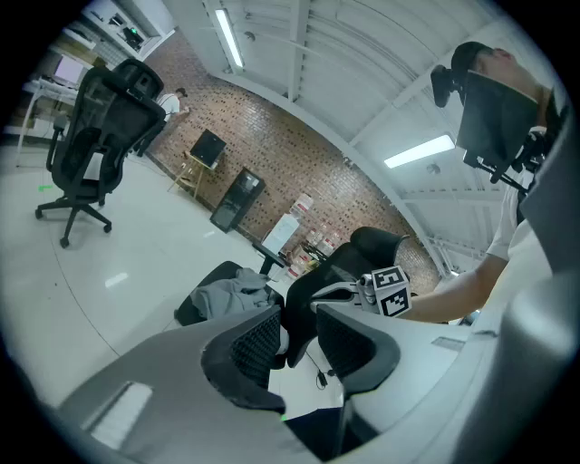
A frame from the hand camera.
distance from camera to pixel [249, 118] - 2.1 metres
pixel [275, 170] range from camera - 2.3 metres
measured depth of pixel [253, 125] - 2.1 metres
direct distance pixel [249, 118]–pixel [314, 264] - 3.0 metres
pixel [275, 170] → pixel [415, 199] length - 2.8 metres
distance camera to pixel [314, 264] - 2.3 metres
camera range to pixel [370, 309] - 0.2 metres
pixel [253, 125] / pixel [236, 172] distance - 1.0 metres
